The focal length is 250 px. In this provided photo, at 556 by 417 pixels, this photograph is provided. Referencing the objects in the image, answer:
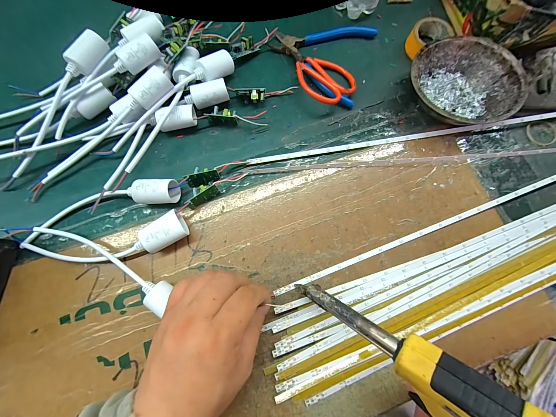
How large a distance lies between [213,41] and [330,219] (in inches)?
11.18

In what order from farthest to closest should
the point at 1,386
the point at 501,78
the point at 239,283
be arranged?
the point at 501,78, the point at 1,386, the point at 239,283

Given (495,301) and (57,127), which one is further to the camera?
(57,127)

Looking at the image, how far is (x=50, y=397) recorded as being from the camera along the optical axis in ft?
0.769

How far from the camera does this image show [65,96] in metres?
0.283

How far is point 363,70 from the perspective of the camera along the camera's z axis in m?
0.344

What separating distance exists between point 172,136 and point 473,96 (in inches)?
15.58

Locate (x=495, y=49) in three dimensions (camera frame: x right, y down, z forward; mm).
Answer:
(268, -196, 305)

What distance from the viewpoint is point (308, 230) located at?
0.279 meters

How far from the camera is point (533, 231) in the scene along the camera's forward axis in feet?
0.896

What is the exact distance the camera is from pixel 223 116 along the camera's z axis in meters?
0.302

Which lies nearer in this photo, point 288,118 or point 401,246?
point 401,246

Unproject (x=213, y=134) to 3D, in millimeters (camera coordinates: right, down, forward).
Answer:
(-82, -94, 312)

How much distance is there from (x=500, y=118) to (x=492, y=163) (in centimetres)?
6.2

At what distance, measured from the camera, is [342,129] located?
1.044 feet

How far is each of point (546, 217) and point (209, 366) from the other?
0.382m

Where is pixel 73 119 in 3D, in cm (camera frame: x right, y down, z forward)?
(-25.4, -11.0, 30.4)

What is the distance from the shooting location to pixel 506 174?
306 mm

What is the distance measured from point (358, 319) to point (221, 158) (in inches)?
8.96

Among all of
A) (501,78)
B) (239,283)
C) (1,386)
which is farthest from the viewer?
(501,78)

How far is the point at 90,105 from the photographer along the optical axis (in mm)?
298

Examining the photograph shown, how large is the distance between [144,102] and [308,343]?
312 millimetres
